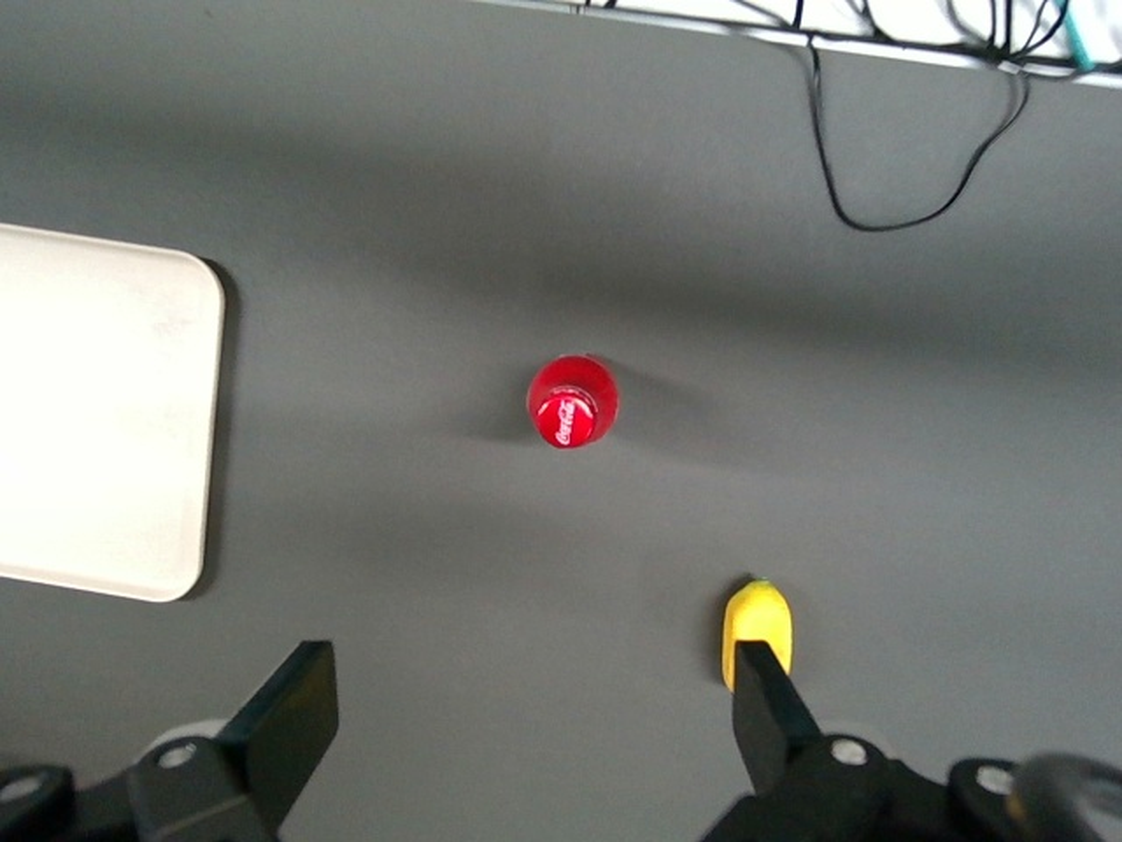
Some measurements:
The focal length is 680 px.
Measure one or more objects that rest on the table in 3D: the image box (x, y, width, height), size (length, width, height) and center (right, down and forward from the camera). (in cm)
1. red Coca-Cola bottle: [528, 354, 91, 95]; [4.4, 3.9, 18.1]; [0.9, -1.9, 40.2] cm

